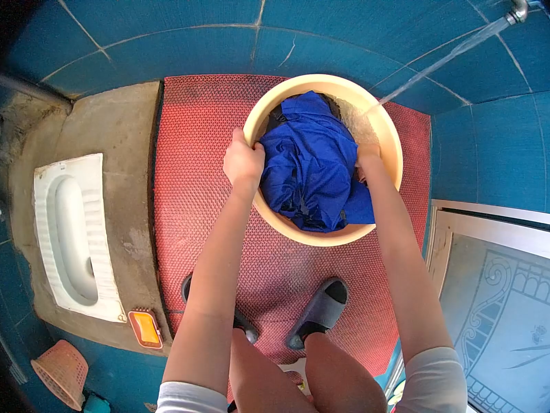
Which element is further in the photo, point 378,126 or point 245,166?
point 378,126

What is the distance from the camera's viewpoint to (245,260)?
21.02 inches

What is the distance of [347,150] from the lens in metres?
0.394

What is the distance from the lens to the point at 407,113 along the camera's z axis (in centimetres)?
54.5

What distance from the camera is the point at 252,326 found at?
54.5 centimetres

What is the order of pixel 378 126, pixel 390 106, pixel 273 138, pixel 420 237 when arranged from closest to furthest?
pixel 273 138, pixel 378 126, pixel 390 106, pixel 420 237

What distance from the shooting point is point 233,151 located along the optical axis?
14.08 inches

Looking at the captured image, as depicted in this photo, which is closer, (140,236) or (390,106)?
(140,236)

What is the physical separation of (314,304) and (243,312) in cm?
20.3

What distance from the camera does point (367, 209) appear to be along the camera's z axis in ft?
1.370

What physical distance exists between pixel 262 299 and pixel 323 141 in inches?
17.27

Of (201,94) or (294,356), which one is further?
(294,356)

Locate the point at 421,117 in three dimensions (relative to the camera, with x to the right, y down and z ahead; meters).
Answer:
(0.493, -0.311, 0.548)

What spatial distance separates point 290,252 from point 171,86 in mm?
539

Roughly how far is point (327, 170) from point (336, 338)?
0.578 meters

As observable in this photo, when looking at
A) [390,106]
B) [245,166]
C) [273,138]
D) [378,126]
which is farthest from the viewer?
[390,106]

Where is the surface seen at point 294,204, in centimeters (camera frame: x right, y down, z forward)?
(4.1, -0.3, 44.3)

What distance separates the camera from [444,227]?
0.550 metres

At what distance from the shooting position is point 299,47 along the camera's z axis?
33.5 centimetres

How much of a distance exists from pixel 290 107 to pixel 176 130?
0.289m

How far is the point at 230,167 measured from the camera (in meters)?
0.367

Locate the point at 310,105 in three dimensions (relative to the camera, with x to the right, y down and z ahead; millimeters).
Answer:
(70, -209, 398)

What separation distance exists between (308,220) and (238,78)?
389 millimetres
